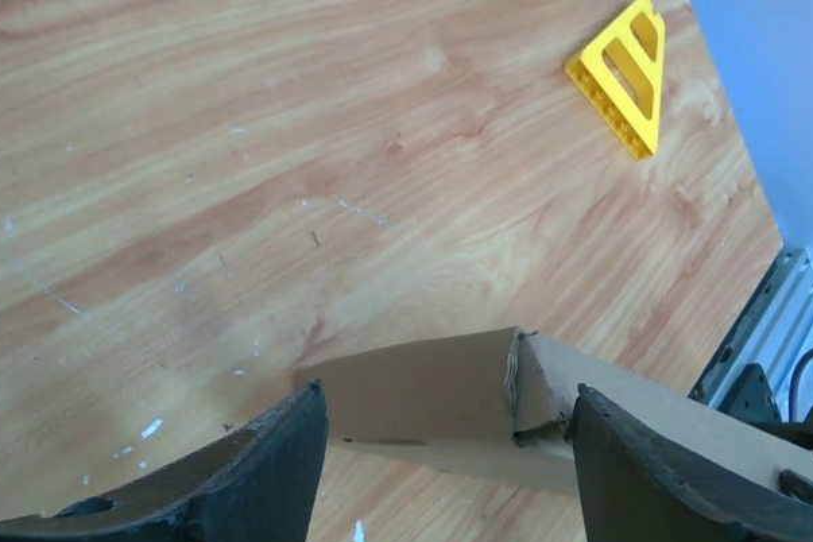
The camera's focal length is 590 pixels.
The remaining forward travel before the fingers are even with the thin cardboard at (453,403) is 1.2 cm.
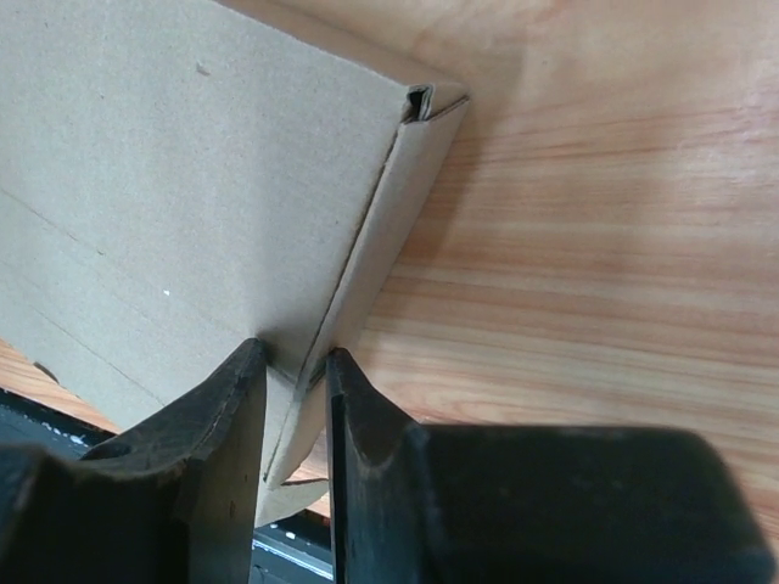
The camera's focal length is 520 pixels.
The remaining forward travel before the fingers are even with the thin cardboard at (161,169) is 3.0 cm.
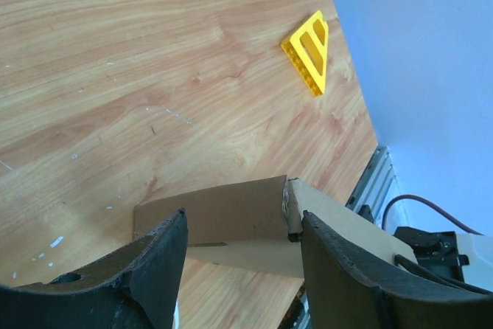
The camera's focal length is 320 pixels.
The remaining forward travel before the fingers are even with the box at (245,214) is 1.6 cm.
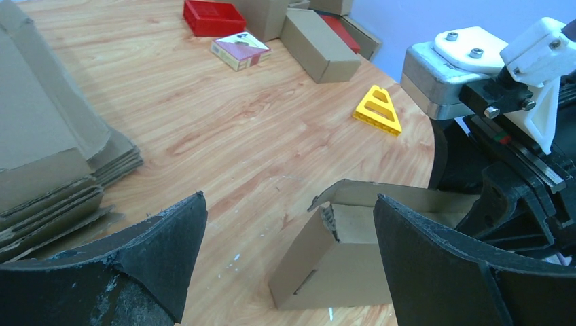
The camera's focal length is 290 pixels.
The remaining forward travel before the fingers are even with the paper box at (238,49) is 39.9 cm.
